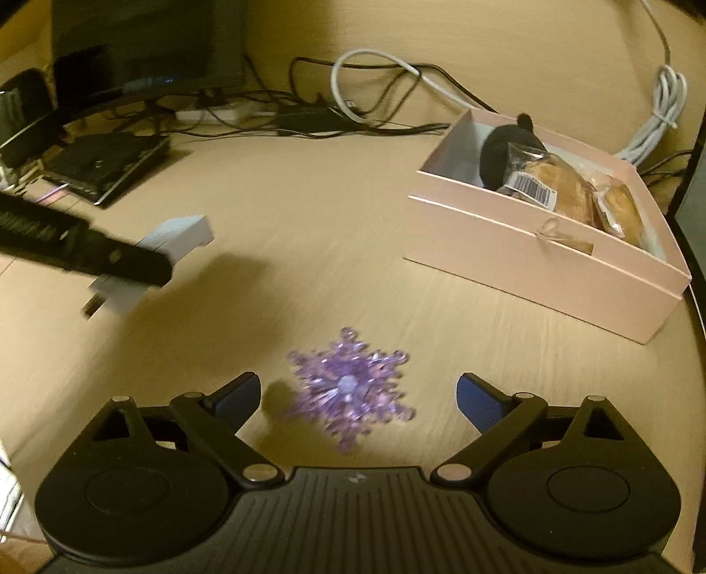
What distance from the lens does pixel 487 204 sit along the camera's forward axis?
17.2 centimetres

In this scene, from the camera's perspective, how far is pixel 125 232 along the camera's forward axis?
274 millimetres

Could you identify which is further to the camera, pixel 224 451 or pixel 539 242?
pixel 539 242

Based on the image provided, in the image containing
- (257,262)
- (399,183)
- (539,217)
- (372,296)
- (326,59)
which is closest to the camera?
(539,217)

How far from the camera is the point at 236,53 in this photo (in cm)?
29.2

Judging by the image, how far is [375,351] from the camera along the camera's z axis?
186 millimetres

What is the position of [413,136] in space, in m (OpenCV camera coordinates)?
(0.074, -0.215, 0.397)

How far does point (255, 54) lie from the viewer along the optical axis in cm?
42.2

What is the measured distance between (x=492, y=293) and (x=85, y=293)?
13.25 inches

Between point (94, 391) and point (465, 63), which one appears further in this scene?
point (465, 63)

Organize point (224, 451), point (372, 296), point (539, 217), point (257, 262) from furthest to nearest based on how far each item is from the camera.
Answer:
point (257, 262) → point (372, 296) → point (539, 217) → point (224, 451)

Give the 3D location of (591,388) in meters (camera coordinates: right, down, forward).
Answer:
(0.144, 0.056, 0.162)

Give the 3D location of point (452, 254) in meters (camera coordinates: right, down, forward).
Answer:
(0.062, -0.028, 0.208)

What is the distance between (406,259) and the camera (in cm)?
23.5

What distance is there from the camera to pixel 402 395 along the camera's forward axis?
168mm

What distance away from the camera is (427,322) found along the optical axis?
0.199 metres

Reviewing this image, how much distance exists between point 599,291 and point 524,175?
3.55 inches

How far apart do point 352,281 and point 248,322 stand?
0.074 m

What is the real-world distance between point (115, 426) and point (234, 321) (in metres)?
0.138

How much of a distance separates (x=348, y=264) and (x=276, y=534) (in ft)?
0.662

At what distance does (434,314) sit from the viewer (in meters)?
0.203

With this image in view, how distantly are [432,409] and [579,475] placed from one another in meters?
0.117
